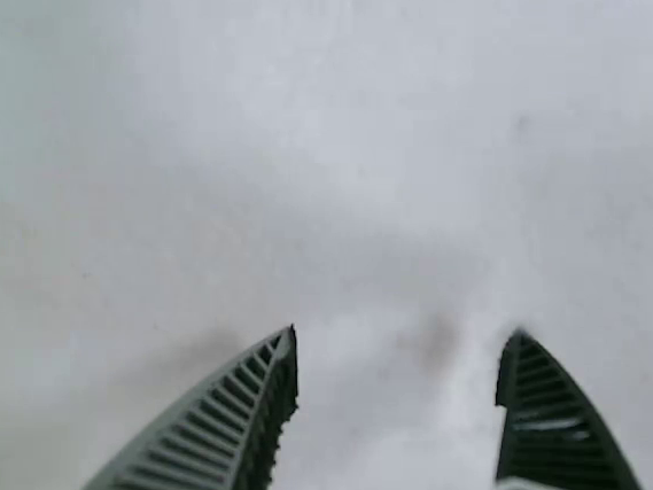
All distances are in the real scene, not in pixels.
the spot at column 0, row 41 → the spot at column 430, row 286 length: 13.3 centimetres
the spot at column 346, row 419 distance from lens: 13.9 centimetres
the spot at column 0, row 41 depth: 13.8 centimetres
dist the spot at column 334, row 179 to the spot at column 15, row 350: 9.5 centimetres
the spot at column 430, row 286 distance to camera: 14.2 centimetres
